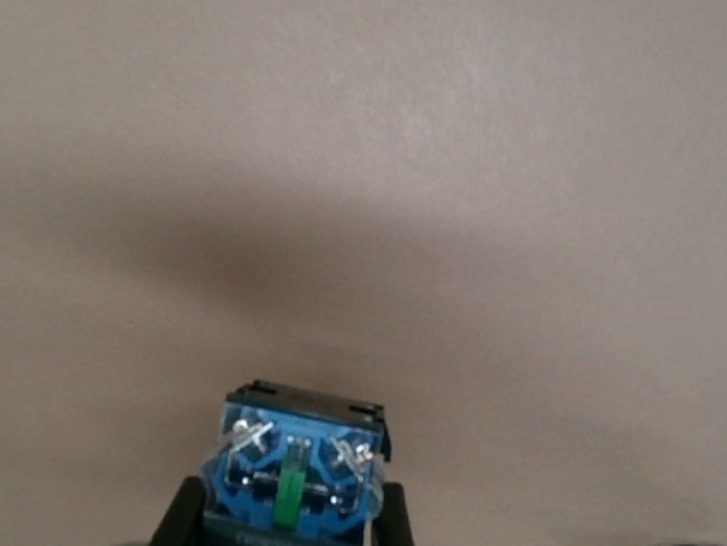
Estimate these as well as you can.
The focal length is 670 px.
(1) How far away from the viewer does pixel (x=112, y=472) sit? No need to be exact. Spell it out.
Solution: two hundred sixty-two millimetres
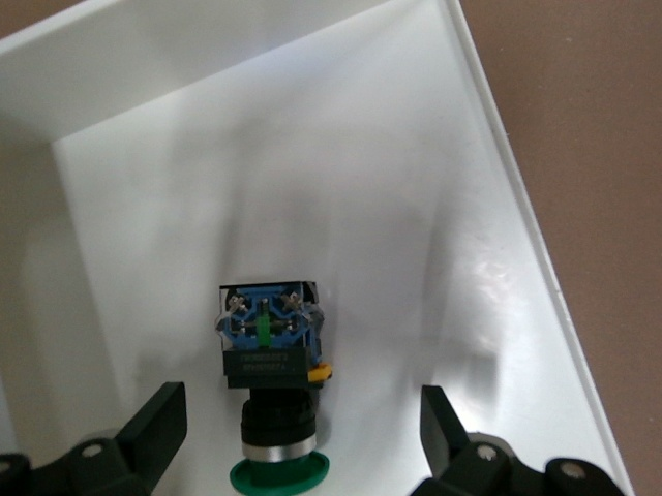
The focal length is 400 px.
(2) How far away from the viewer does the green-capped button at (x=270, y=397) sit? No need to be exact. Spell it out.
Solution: one hundred fifty-one millimetres
